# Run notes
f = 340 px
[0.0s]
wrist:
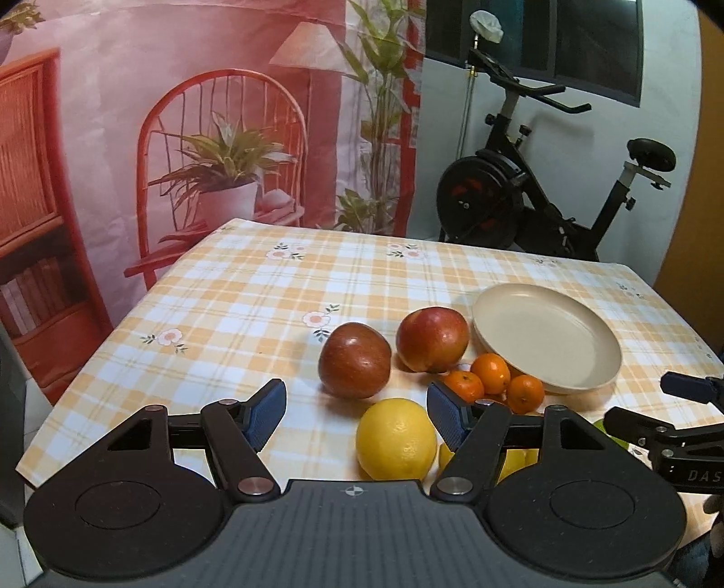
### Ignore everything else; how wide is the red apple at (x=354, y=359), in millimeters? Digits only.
56

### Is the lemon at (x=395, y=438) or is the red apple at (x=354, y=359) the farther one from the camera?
red apple

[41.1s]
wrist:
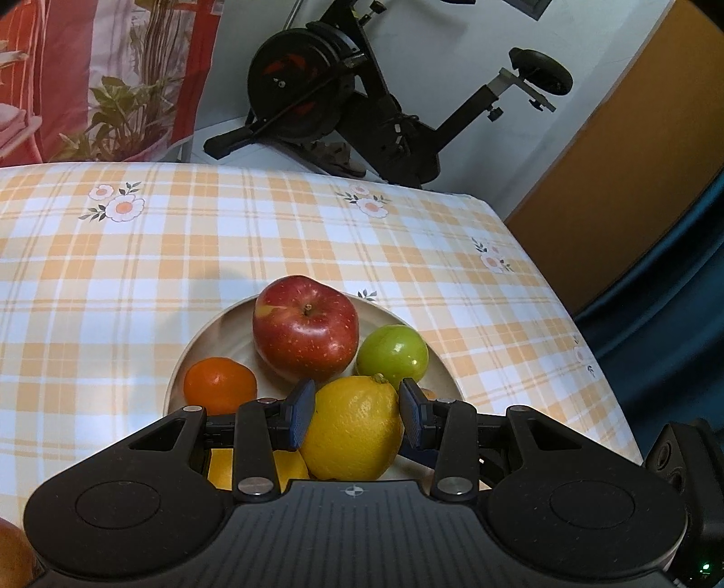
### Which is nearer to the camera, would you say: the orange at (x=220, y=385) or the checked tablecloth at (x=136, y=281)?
orange

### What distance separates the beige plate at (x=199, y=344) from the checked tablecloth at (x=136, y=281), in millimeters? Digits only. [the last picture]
87

